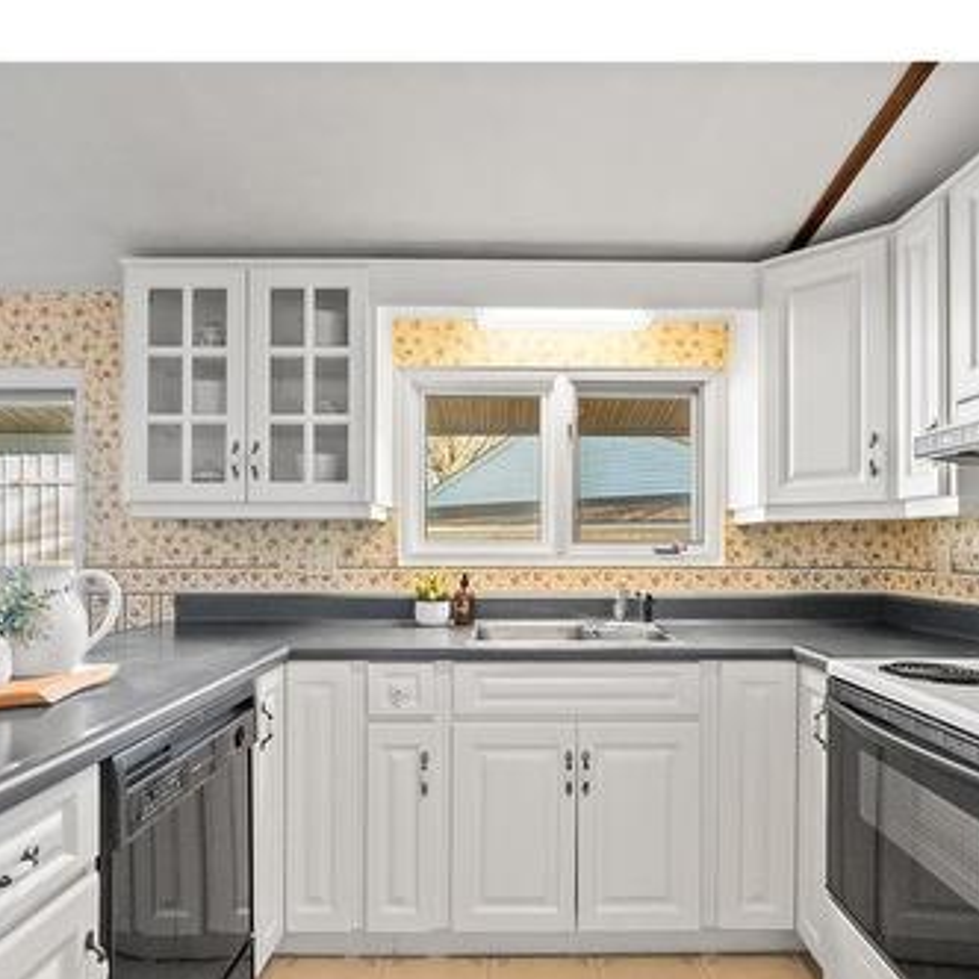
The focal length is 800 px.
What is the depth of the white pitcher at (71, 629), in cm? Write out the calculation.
Edge pixels: (65, 565), (65, 672)
Real size: about 21.0 cm
Apparent size = 672 - 565 = 107 px
Distance = focal length * real size / apparent size = 800 * 21.0 / 107 = 157.0 cm
